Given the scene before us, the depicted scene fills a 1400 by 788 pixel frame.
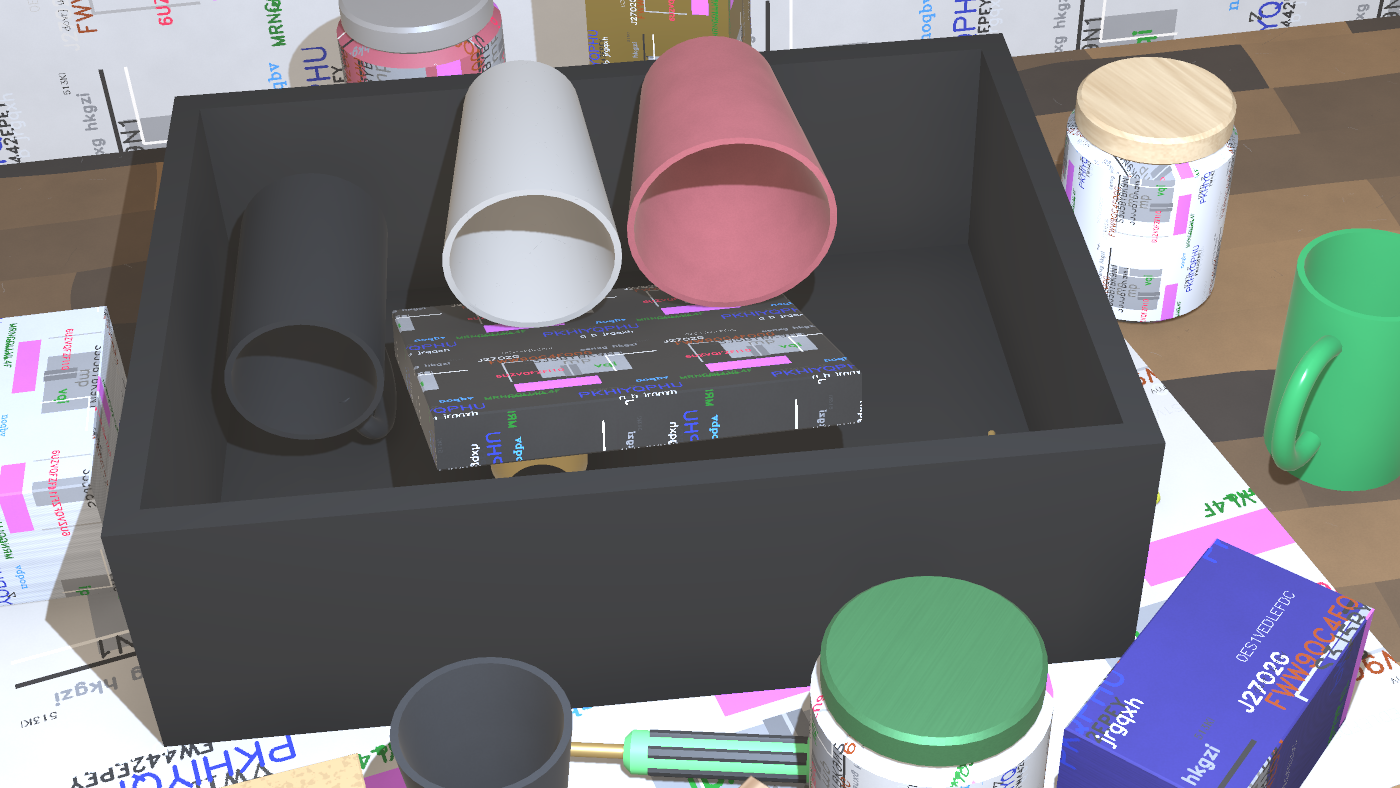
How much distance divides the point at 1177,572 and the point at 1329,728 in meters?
0.110

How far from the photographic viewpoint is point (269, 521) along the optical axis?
77.7 centimetres

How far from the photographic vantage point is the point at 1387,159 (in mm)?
1140

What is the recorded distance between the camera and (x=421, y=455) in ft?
3.203

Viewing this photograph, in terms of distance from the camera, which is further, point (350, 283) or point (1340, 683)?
point (350, 283)

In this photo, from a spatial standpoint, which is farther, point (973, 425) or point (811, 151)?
point (973, 425)

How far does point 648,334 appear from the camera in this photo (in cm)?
90.6

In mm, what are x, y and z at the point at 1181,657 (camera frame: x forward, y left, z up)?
(785, -180, -99)

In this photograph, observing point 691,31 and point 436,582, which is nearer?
point 436,582

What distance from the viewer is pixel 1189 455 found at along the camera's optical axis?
0.966 m

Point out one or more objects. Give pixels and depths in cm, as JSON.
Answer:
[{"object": "jar", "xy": [930, 691], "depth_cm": 72.8}, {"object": "mug", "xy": [1340, 364], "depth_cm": 90.2}]

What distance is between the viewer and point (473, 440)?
0.823 metres

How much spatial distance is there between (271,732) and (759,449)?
0.854 feet

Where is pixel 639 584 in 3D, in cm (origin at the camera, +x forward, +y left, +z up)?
(81.8, 2.4, -7.4)

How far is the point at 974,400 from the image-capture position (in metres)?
0.995

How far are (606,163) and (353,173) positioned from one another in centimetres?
12.4

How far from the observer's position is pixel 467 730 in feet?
2.582

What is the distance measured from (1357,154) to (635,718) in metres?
0.549
